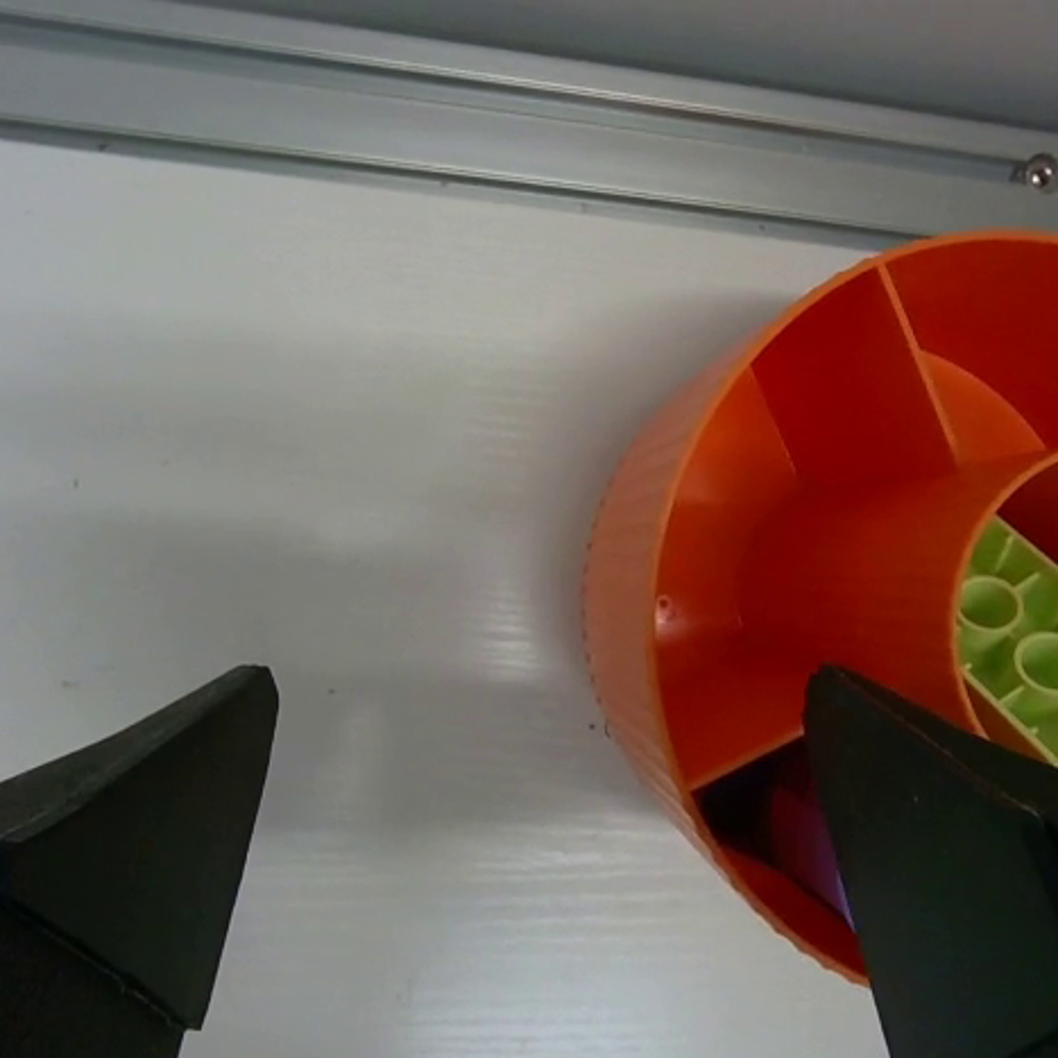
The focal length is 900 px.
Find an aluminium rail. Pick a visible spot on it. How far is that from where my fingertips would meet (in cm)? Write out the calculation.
Where the fingertips would meet: at (536, 684), depth ≈ 14.9 cm
Aluminium rail: at (490, 114), depth ≈ 26.8 cm
Forward = object depth − fingertip depth = 26.8 − 14.9 = 11.9 cm
Right of the fingertips ≈ -1.6 cm
Down from the fingertips ≈ -15.5 cm
Straight-line distance = √(forward² + right² + down²) = √(11.9² + (-1.6)² + (-15.5)²) = 19.6 cm
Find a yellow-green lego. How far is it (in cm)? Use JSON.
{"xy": [1045, 635], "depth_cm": 16.9}
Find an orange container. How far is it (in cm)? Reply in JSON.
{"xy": [717, 567], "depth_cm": 23.4}
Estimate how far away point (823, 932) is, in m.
0.169
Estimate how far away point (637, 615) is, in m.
0.161
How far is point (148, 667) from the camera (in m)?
0.231
